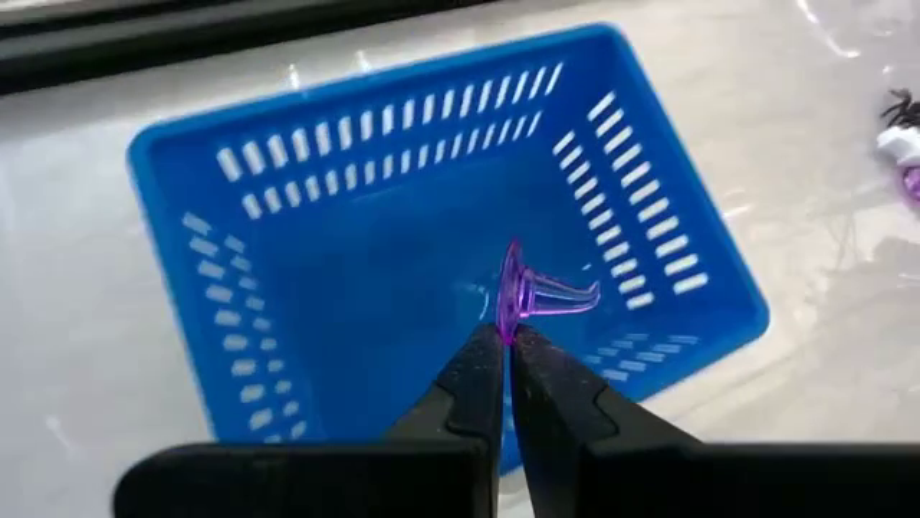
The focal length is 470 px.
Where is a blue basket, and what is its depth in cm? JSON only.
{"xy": [430, 246], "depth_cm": 18.2}
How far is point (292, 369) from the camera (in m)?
0.159
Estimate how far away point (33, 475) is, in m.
0.141
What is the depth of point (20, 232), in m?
0.157
